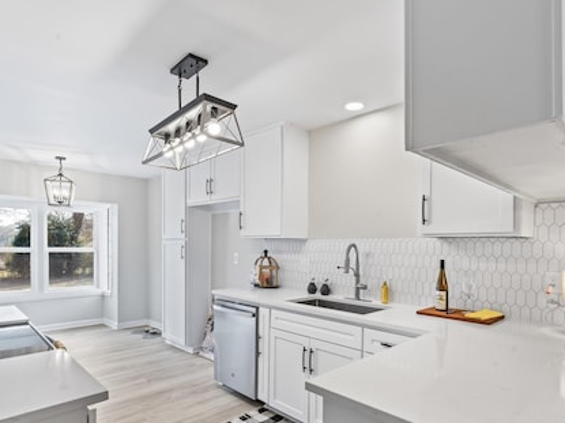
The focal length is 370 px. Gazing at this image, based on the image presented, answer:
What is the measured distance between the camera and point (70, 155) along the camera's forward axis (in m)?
4.58

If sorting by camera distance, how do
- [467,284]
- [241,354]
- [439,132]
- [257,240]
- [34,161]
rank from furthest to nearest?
[34,161] → [257,240] → [241,354] → [467,284] → [439,132]

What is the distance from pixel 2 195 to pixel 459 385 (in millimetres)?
5619

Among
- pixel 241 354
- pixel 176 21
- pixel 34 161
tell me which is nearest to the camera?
pixel 176 21

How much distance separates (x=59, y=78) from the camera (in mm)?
2453

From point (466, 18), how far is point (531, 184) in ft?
3.08

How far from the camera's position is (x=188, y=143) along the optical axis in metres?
2.26

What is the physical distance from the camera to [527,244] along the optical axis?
2108 millimetres

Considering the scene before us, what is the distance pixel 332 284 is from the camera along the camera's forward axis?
123 inches

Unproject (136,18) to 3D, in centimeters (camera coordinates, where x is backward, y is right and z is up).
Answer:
(-181, -69, 91)

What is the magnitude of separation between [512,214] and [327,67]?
1.34 meters

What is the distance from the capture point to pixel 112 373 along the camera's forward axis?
3677mm

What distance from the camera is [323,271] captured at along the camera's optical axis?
323cm

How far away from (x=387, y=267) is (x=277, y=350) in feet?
3.45

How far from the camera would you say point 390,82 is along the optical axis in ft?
8.12

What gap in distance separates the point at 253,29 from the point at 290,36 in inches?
7.6

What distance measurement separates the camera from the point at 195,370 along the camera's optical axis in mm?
3764

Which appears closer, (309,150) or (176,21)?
(176,21)

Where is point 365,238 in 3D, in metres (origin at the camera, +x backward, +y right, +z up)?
(-2.95, 0.67, -0.23)

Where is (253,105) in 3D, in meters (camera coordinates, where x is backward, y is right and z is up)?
(-2.90, -0.22, 0.81)

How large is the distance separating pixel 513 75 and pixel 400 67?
1597mm

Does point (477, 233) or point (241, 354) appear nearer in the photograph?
point (477, 233)
